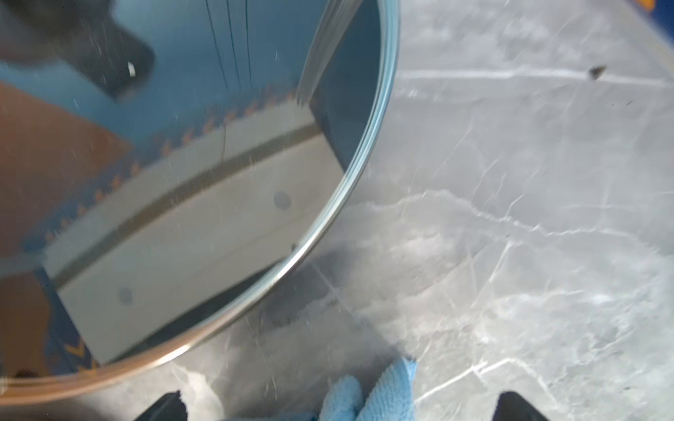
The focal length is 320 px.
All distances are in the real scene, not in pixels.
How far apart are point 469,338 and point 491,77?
178mm

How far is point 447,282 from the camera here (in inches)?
7.98

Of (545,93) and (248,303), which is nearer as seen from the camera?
(248,303)

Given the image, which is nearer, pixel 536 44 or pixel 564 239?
pixel 564 239

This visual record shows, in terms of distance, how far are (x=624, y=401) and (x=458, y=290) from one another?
4.15 inches

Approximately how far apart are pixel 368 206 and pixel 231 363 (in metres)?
0.132

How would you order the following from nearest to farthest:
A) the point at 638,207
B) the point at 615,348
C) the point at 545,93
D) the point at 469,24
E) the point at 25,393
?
1. the point at 25,393
2. the point at 615,348
3. the point at 638,207
4. the point at 545,93
5. the point at 469,24

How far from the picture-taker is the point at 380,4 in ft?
0.525

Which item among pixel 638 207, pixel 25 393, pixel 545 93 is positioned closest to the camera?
pixel 25 393

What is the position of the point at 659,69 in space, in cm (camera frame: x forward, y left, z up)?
(23.4, -23.4, 9.4)

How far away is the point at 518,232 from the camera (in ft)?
0.684

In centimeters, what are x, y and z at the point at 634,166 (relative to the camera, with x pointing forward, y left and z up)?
(21.5, -20.1, 2.7)

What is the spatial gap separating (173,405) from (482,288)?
0.179m

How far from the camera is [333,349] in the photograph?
19.6 centimetres

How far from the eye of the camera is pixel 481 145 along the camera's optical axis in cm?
22.8

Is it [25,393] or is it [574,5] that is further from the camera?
[574,5]

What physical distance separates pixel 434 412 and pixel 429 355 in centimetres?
2.9

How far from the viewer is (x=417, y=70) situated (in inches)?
9.88

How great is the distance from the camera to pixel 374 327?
7.81 inches

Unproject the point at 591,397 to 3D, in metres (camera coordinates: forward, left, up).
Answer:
(0.177, -0.147, -0.101)

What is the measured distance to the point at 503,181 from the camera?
0.719 ft

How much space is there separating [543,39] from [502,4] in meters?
0.042

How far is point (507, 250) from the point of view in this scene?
0.205 m
